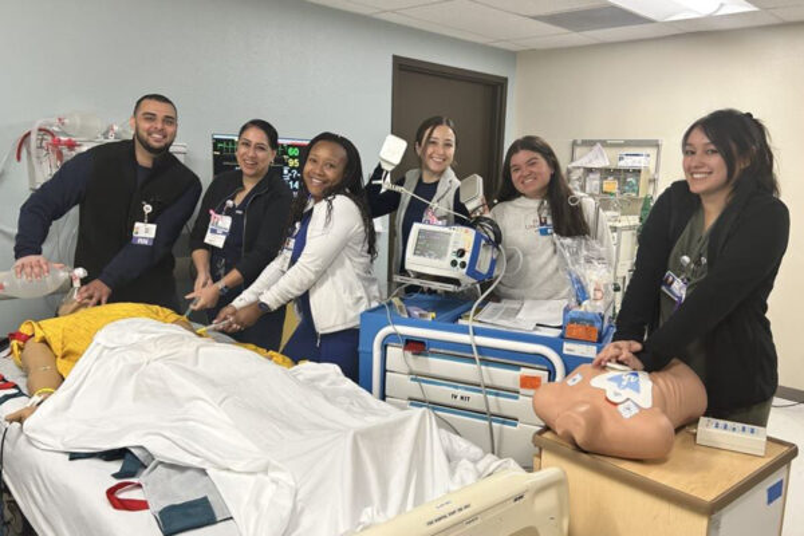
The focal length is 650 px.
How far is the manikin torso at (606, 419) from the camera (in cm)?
134.3
